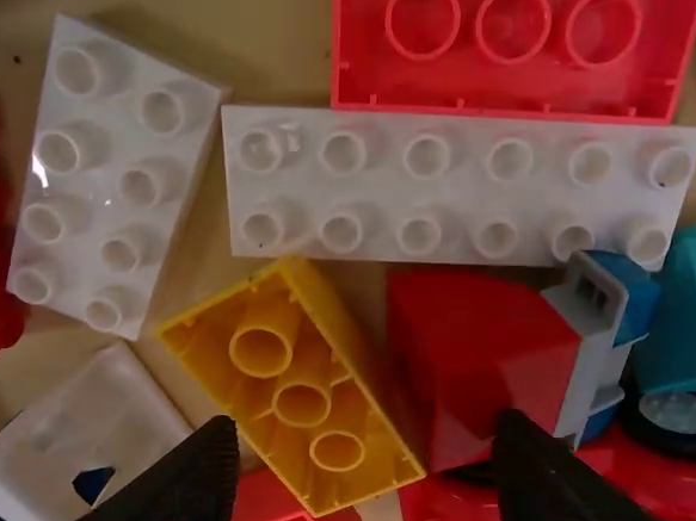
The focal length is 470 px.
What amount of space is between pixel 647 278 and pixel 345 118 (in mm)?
69

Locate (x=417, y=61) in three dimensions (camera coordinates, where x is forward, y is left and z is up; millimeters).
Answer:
(89, -13, 38)

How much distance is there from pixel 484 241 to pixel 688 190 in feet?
0.163

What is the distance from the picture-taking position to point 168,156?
9.9 centimetres

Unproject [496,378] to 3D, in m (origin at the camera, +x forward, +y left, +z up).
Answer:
(0.088, -0.029, -0.023)

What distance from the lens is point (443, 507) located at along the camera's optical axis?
0.365ft

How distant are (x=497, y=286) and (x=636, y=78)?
49 millimetres

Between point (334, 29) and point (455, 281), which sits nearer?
point (334, 29)

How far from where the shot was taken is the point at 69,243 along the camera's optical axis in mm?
107

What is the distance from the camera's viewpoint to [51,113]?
0.317 ft

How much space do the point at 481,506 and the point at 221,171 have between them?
0.322ft

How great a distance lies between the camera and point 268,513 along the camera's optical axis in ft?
0.403

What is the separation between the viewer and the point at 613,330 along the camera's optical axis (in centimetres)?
9.0

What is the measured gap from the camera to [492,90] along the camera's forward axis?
90 mm

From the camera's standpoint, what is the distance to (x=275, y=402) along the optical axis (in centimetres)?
10.1

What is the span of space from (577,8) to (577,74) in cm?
1.2

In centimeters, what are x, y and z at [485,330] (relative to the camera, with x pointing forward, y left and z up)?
(9.3, -2.8, -1.4)

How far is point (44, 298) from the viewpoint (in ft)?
0.355

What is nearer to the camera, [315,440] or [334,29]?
[334,29]

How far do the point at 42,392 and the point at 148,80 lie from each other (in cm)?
9.8
